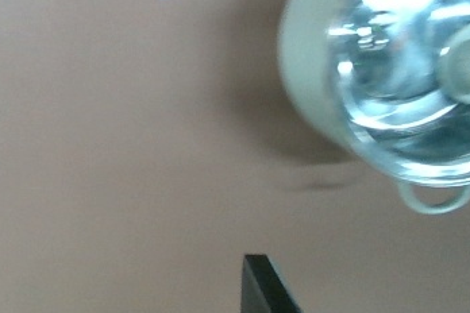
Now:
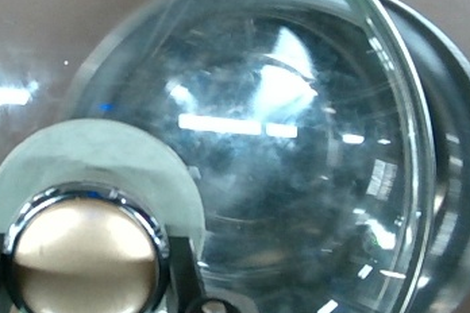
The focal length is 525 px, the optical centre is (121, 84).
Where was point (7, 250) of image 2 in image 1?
moved
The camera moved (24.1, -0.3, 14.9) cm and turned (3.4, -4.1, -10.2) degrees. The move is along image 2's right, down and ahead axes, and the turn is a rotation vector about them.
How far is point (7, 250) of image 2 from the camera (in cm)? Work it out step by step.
Match in image 1: it moved, so can't triangulate
Depth by eye ≈ 13.7 cm
